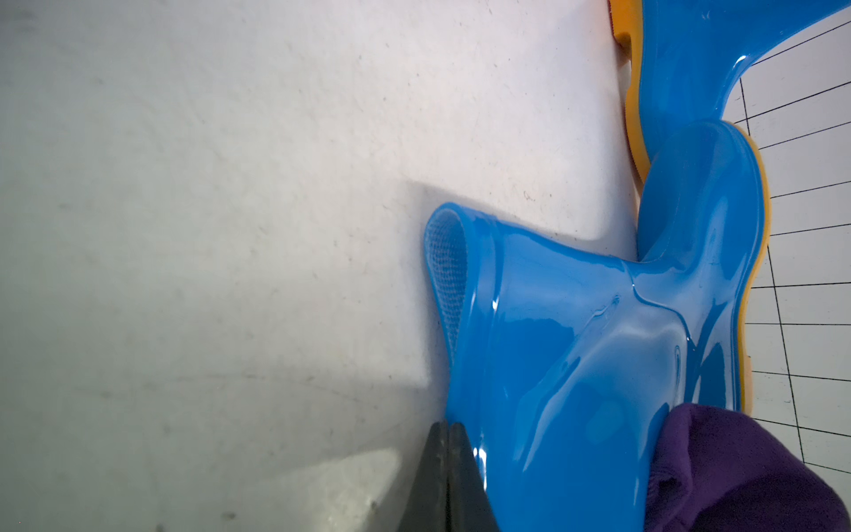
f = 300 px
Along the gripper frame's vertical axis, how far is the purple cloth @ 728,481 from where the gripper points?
For the arm to point straight at the purple cloth @ 728,481, its up/down shift in the gripper's own frame is 74 millimeters down.
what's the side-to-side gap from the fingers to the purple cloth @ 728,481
Relative to the jaws, the side-to-side position of the purple cloth @ 728,481 is 153 millimeters right.
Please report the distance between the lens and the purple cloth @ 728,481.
Along the camera's viewing axis, the purple cloth @ 728,481 is 154 millimeters out.
